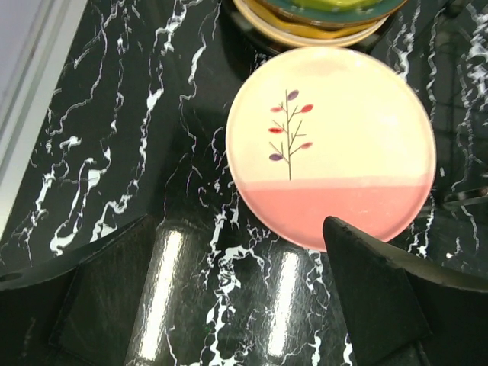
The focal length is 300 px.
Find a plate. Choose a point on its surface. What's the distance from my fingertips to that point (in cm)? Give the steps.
Where the fingertips would meet: at (241, 224), depth ≈ 14.9 cm
Plate: at (356, 164), depth ≈ 30.4 cm
Forward = object depth − fingertip depth = 30.4 − 14.9 = 15.5 cm
Right of the fingertips ≈ 11.6 cm
Down from the fingertips ≈ -4.1 cm
Distance = √(forward² + right² + down²) = √(15.5² + 11.6² + (-4.1)²) = 19.8 cm
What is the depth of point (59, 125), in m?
0.329
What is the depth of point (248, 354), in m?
0.299
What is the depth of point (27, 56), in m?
0.353
